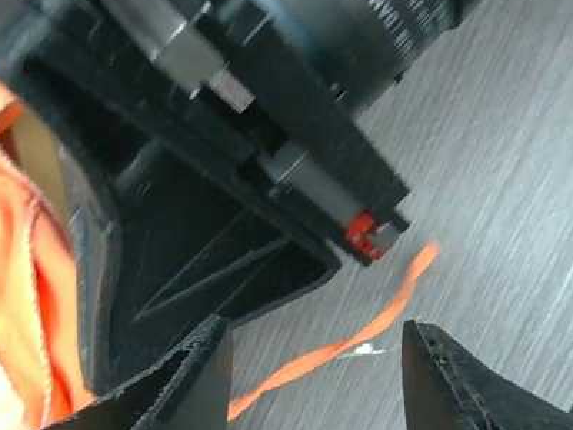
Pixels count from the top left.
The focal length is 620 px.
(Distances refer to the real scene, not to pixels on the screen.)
Q: What's the distance between pixel 315,202 and pixel 15,250?
A: 13.7 cm
Q: Please tell me the depth of pixel 467,56 as seen from the camera.
A: 29.9 cm
Q: depth of pixel 223,340
A: 13.2 cm
Q: Find the real distance, not the image one, between pixel 460,406 and pixel 467,56.
A: 24.5 cm
Q: How far does pixel 109,159 lie from the point of view of this shot?
A: 11.8 cm
